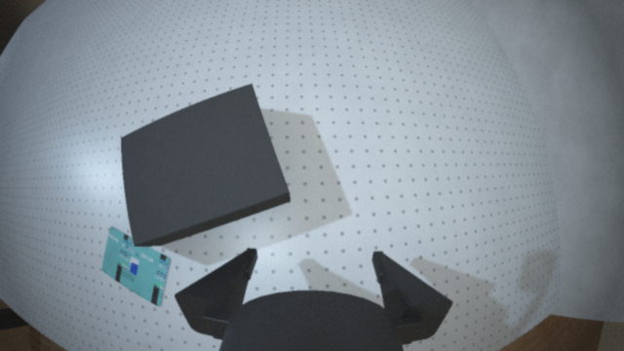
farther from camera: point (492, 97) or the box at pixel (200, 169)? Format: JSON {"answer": "point (492, 97)"}
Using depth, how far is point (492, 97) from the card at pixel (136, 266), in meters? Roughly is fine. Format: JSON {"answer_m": 0.50}
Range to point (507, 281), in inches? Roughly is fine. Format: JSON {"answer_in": 8}
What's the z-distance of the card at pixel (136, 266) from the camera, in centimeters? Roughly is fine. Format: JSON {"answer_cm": 17}
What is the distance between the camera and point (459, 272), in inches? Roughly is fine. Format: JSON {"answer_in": 8}
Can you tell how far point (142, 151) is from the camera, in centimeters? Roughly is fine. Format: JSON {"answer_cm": 16}
